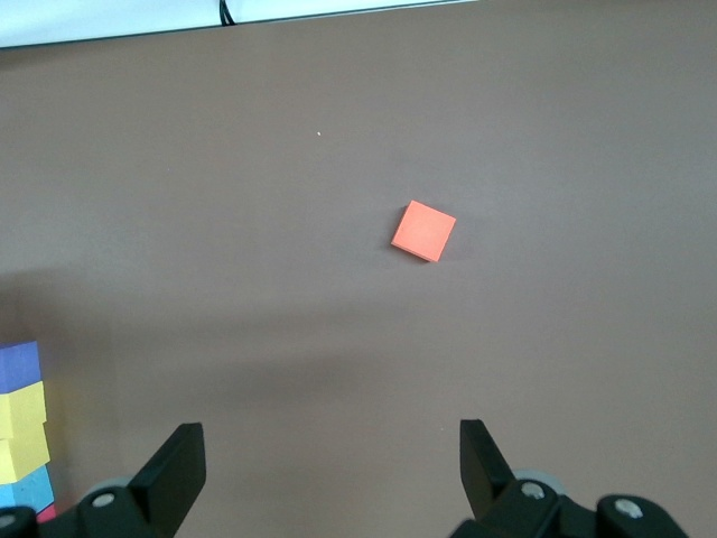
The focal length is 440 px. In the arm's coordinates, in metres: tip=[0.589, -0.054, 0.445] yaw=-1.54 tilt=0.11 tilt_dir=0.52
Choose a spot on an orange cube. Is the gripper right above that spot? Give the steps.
Orange cube: pixel (424, 231)
Where the gripper would land: (367, 307)
Offset right in the image ≈ 0.074 m
Offset up in the image ≈ 0.101 m
Image right, in the arm's axes = (cos(yaw), sin(yaw)) = (cos(-1.54), sin(-1.54)) = (0.031, -1.000)
Image up, in the arm's axes = (-sin(yaw), cos(yaw)) = (1.000, 0.031)
Move = offset right × image right + offset up × image up = 0.074 × (0.031, -1.000) + 0.101 × (1.000, 0.031) = (0.103, -0.071) m
Goal = tip + move = (0.589, -0.054) + (0.103, -0.071) = (0.692, -0.125) m
Length of the move = √(0.103² + (-0.071)²) = 0.125 m
Lined up (within 0.02 m)? 0.125 ≥ 0.02, so no
